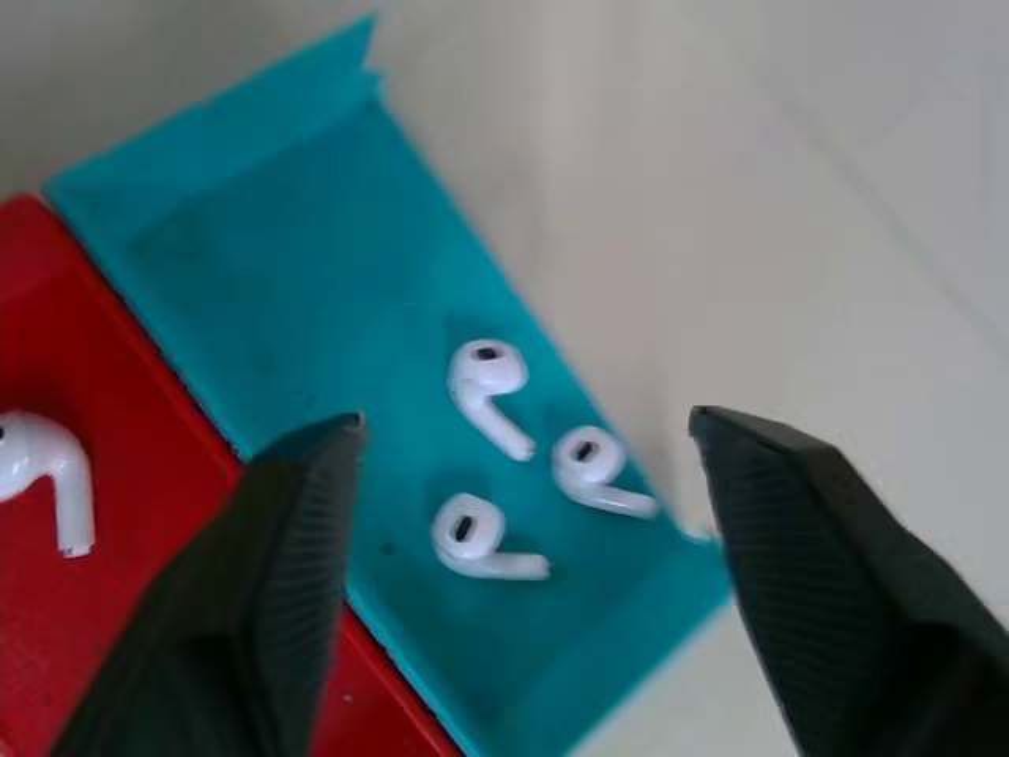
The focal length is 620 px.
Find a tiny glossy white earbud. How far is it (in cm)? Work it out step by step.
Pixel: (590, 458)
Edges: (568, 432), (619, 513)
Apparent size = √((619 - 568)² + (513 - 432)²) = 96 px
Actual size ≈ 2.8 cm
Depth = focal length × actual size / apparent size = 620 × 2.8 / 96 = 18.1 cm
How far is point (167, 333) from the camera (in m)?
0.126
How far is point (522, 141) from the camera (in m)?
0.194
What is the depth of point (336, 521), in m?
0.081
